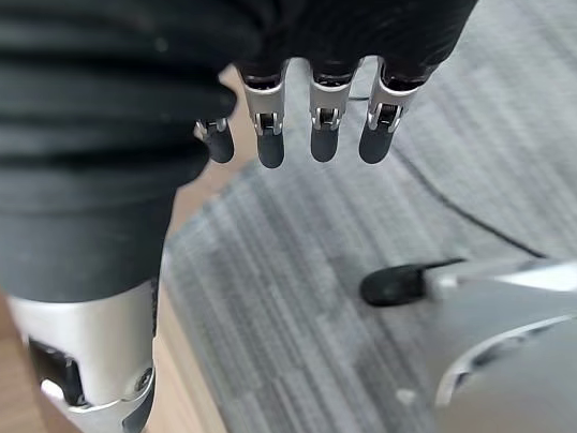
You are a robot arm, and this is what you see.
Between the surface at (488, 429) and the surface at (420, 193), what's the distance, in centimetres? Format: JSON
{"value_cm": 45.3}
Estimate how far the surface at (324, 13) lies from the surface at (339, 327) in the physical scene. (in centimetres) Format: JSON
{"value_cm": 58.9}
Is the surface at (458, 371) less than 13cm out from the lens? Format: JSON
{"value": false}
Give the 3D distance separating the surface at (458, 371) and the surface at (72, 331). (in centimetres) Format: JSON
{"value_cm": 24.0}
how far away is the surface at (488, 429) from the camera in this shot
(in centimetres) Format: JSON
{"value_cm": 19.4}
is the surface at (324, 13) behind the surface at (339, 327) depth-wise
Format: JSON
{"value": false}
